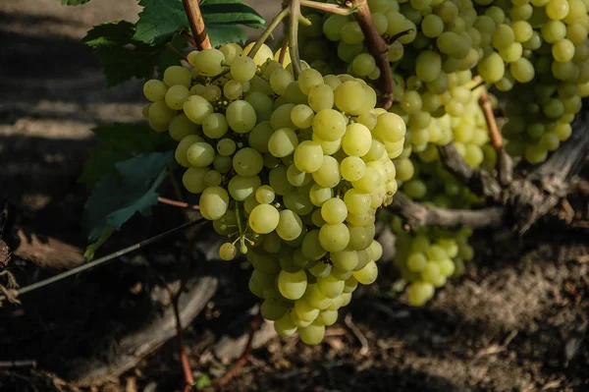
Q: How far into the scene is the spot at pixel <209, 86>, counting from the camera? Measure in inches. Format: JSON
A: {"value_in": 23.0}
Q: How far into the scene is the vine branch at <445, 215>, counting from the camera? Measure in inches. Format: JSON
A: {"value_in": 34.5}
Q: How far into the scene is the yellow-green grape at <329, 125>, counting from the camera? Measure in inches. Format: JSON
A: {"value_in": 21.9}
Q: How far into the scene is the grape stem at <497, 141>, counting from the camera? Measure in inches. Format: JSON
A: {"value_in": 35.4}
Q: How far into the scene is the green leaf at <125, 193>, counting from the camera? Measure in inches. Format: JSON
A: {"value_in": 30.3}
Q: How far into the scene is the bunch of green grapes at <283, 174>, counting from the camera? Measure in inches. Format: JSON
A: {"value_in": 23.0}
